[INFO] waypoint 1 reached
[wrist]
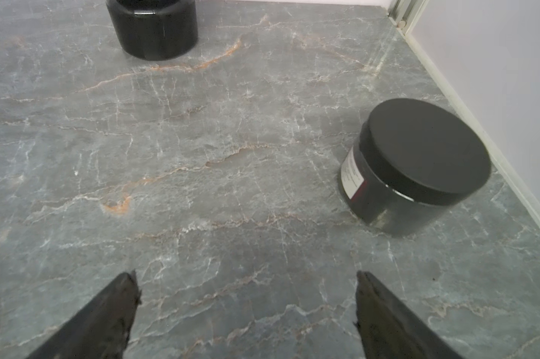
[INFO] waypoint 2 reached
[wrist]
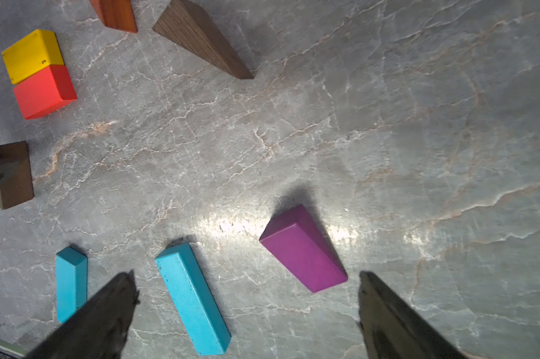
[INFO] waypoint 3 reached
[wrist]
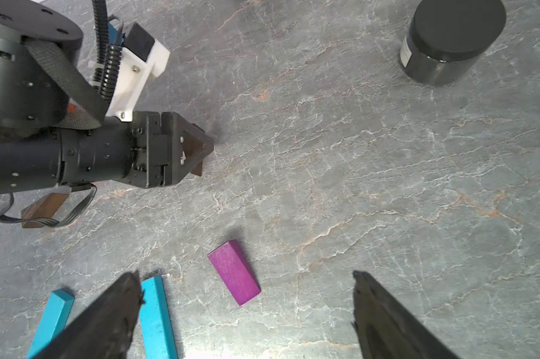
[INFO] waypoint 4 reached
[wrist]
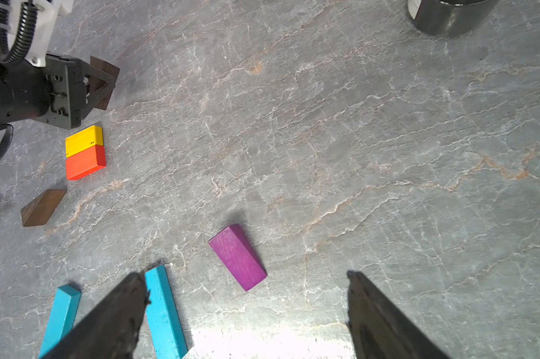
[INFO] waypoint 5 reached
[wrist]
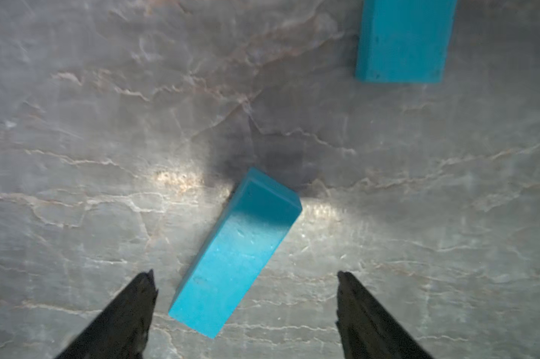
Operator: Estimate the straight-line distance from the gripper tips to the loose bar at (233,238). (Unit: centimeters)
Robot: Straight-line range from the fingertips to the loose bar at (233,238): 2.7 cm.
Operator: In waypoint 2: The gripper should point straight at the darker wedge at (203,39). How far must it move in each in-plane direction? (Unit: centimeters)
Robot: The gripper is lined up with the darker wedge at (203,39) once it moves 2.3 cm left and 7.4 cm up.
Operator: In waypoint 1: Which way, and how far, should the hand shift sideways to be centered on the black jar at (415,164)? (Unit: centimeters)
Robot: The side offset from the fingertips to the black jar at (415,164) works out to 9.8 cm right.
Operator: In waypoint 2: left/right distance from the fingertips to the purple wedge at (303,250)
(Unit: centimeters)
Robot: The lateral shift required before the jaws line up with the purple wedge at (303,250) is 3.9 cm right.
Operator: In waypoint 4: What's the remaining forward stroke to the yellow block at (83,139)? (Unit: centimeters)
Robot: The axial distance from the jaws to the yellow block at (83,139) is 27.2 cm.
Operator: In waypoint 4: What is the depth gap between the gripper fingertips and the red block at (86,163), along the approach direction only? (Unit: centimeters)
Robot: The gripper's remaining advance to be level with the red block at (86,163) is 24.8 cm.
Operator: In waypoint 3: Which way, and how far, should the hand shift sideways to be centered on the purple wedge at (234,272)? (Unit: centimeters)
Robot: Measured sideways from the fingers, the position of the purple wedge at (234,272) is 0.9 cm left.
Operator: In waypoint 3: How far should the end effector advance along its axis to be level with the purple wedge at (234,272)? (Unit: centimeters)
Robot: Along the gripper's pointing direction, the purple wedge at (234,272) lies ahead of the fingertips by 12.8 cm.
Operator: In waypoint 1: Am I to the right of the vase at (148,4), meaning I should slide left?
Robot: yes
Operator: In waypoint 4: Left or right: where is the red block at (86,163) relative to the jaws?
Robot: With respect to the fingers, the red block at (86,163) is located on the left.
